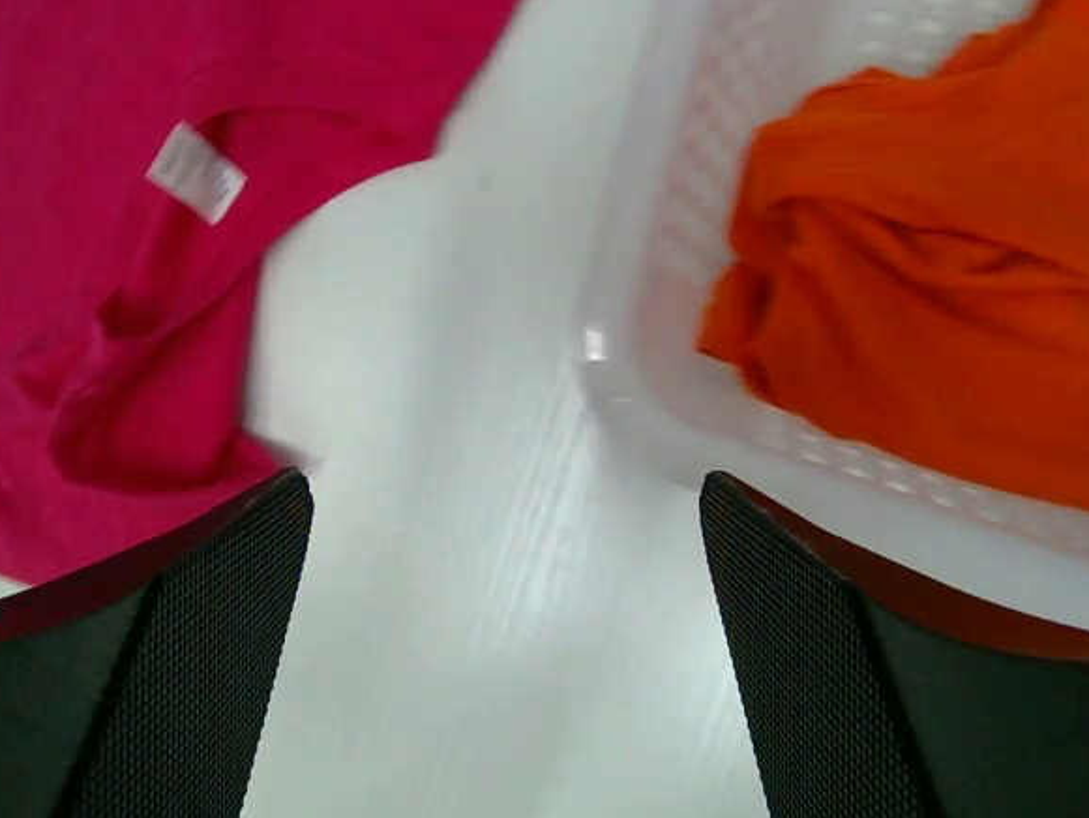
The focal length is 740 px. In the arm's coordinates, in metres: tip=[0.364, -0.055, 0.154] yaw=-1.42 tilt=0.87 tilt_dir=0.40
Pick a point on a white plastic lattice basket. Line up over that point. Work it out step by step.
White plastic lattice basket: at (756, 27)
Going straight down, the gripper lands at: (610, 435)
Gap right in the picture ≈ 0.052 m
Gap up in the picture ≈ 0.149 m
Picture right, in the arm's axes = (cos(yaw), sin(yaw)) = (cos(-1.42), sin(-1.42)) = (0.150, -0.989)
Picture up, in the arm's axes = (-sin(yaw), cos(yaw)) = (0.989, 0.150)
Move = gap right * picture right + gap up * picture up = 0.052 * (0.150, -0.989) + 0.149 * (0.989, 0.150) = (0.155, -0.029) m
New position = tip + move = (0.364, -0.055) + (0.155, -0.029) = (0.519, -0.084) m
Distance to move = sqrt(0.155^2 + (-0.029)^2) = 0.158 m
Lined up before the move (within 0.02 m)? 0.158 >= 0.02, so no
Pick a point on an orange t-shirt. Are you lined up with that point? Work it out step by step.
Orange t-shirt: at (913, 299)
Going straight down, the gripper lands at: (610, 435)
Gap right in the picture ≈ 0.093 m
Gap up in the picture ≈ 0.045 m
Picture right, in the arm's axes = (cos(yaw), sin(yaw)) = (cos(-1.42), sin(-1.42)) = (0.150, -0.989)
Picture up, in the arm's axes = (-sin(yaw), cos(yaw)) = (0.989, 0.150)
Move = gap right * picture right + gap up * picture up = 0.093 * (0.150, -0.989) + 0.045 * (0.989, 0.150) = (0.058, -0.085) m
New position = tip + move = (0.364, -0.055) + (0.058, -0.085) = (0.422, -0.140) m
Distance to move = sqrt(0.058^2 + (-0.085)^2) = 0.103 m
Lined up (within 0.02 m)? 0.103 >= 0.02, so no
